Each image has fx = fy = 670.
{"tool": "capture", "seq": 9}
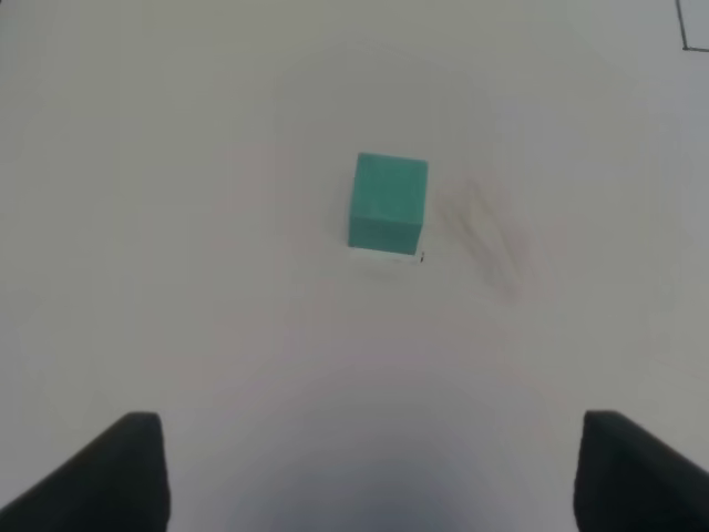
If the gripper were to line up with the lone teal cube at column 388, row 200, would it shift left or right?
right
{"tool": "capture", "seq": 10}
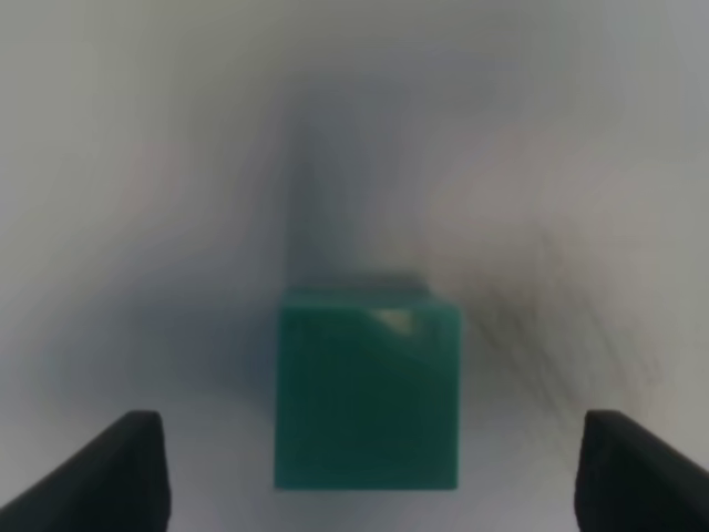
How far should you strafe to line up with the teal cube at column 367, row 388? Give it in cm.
0.2 to the left
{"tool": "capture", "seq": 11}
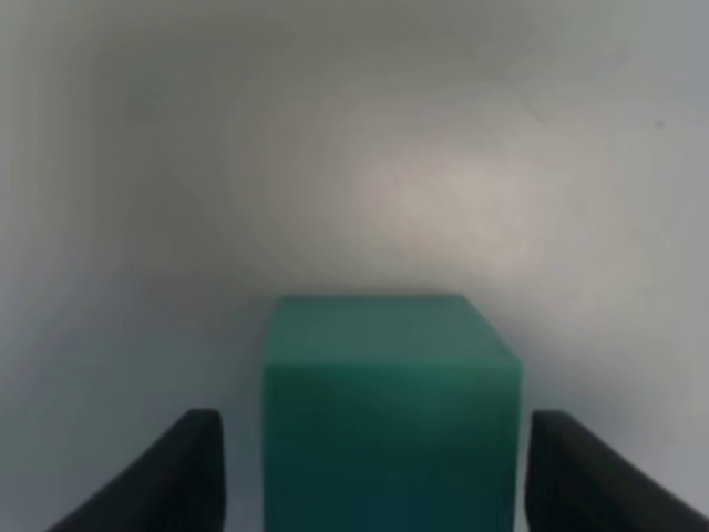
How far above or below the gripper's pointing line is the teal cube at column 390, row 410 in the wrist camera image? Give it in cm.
1.3 up
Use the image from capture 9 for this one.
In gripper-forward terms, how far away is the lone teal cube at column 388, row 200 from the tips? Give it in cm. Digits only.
24.4
